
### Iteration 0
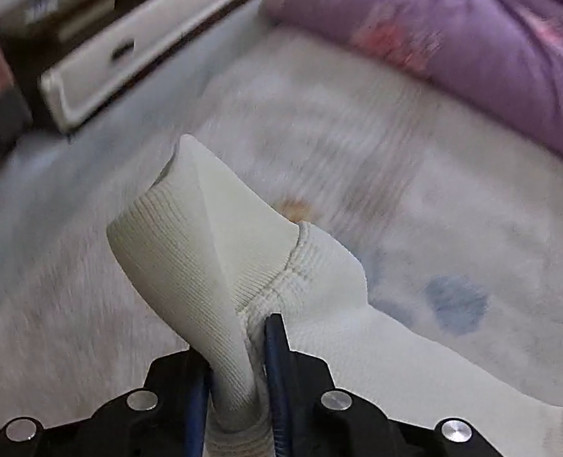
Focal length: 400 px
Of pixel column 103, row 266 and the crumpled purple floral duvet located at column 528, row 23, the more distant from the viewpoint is the crumpled purple floral duvet located at column 528, row 23.

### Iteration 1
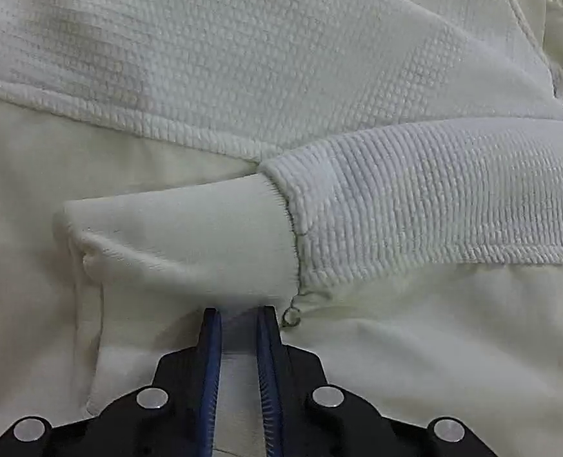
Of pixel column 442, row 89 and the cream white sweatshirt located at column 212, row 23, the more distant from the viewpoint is pixel column 442, row 89.
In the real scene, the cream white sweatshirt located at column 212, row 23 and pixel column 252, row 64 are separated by 2.1 cm, point to point.
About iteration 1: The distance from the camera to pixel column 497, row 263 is 13.9 cm.
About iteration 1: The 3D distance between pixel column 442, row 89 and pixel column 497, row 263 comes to 7.2 cm.
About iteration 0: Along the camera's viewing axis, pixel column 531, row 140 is 40.8 cm out.
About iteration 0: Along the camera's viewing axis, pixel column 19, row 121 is 82.4 cm out.
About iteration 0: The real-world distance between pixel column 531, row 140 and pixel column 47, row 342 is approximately 54.8 cm.
